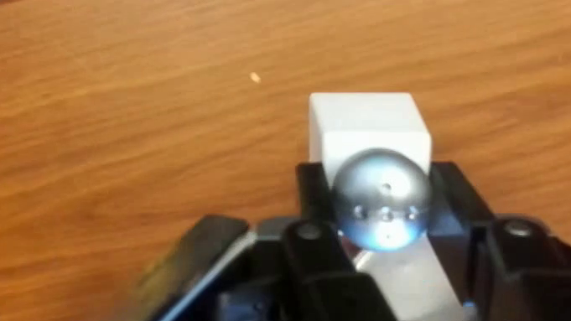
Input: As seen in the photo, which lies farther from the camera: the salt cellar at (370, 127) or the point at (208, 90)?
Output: The point at (208, 90)
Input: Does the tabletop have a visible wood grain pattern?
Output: Yes, it does.
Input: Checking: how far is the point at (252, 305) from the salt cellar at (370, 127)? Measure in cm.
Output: Roughly 7.7 cm
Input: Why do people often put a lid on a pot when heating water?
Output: A lid keeps heat in, so the water boils faster.
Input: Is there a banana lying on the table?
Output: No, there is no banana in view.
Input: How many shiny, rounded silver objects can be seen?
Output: There is one shiny, rounded silver object.
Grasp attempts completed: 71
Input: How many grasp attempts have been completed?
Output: 71 grasp attempts
